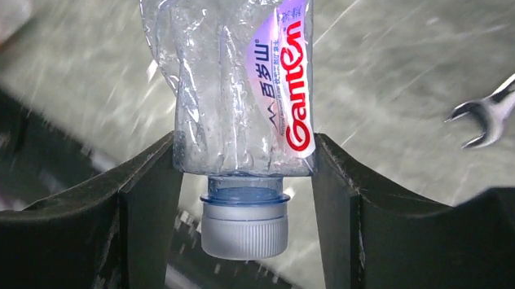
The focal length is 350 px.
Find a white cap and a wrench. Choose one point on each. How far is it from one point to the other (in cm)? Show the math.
White cap: at (243, 229), depth ≈ 11.4 cm
Wrench: at (490, 108), depth ≈ 24.6 cm
Gap in the image plane ≈ 17.0 cm
Depth gap = 24.6 − 11.4 = 13.2 cm
Total distance = √(gap in the image plane² + depth gap²) = √(17.0² + 13.2²) = 21.5 cm
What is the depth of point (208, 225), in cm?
12.0
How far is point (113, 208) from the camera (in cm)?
7.6
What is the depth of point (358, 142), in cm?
28.5
